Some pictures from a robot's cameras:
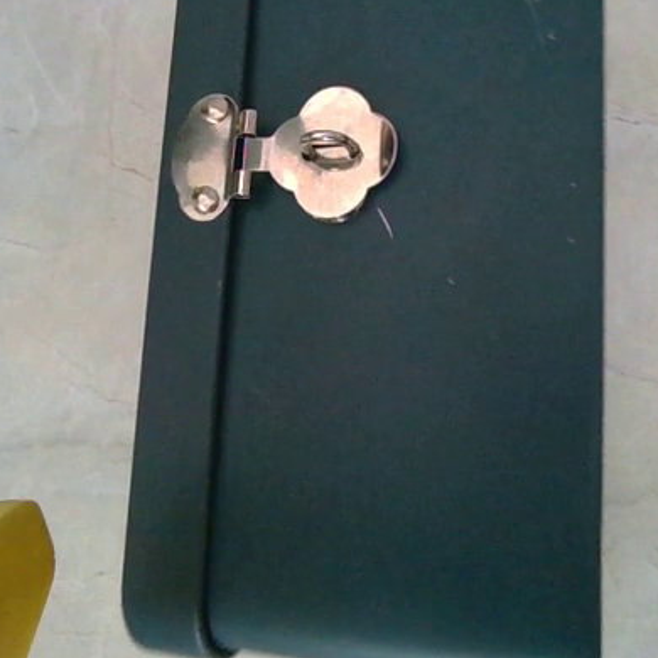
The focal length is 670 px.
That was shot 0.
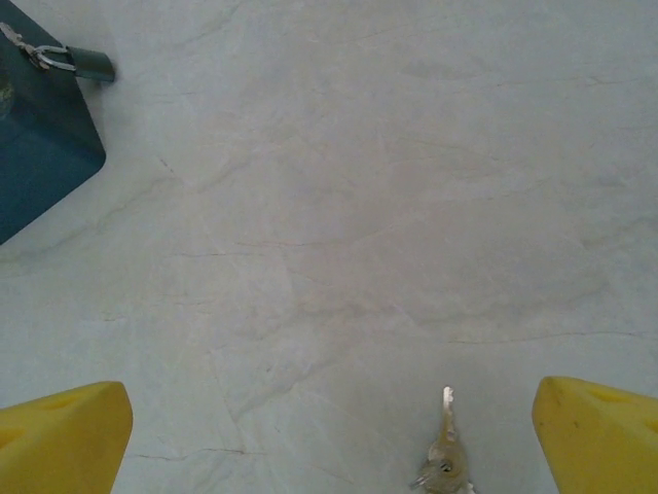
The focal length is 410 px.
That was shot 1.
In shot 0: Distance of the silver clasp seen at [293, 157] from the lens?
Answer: 0.111 metres
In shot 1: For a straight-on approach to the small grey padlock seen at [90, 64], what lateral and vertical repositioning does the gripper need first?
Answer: 0.189 metres left; 0.063 metres up
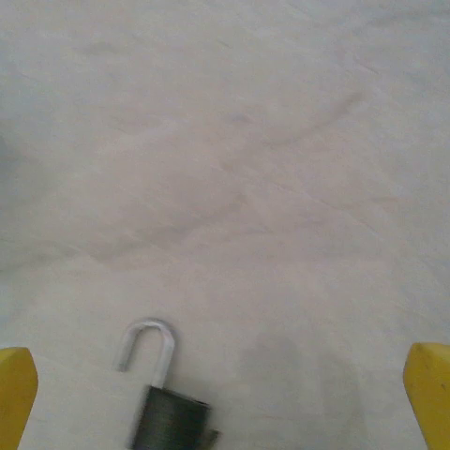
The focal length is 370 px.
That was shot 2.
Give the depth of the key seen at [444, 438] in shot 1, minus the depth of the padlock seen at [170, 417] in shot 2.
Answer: 0.027 metres
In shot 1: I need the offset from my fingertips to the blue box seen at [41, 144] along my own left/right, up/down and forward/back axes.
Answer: 0.192 metres left; 0.017 metres up; 0.202 metres forward
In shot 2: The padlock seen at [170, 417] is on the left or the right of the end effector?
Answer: left
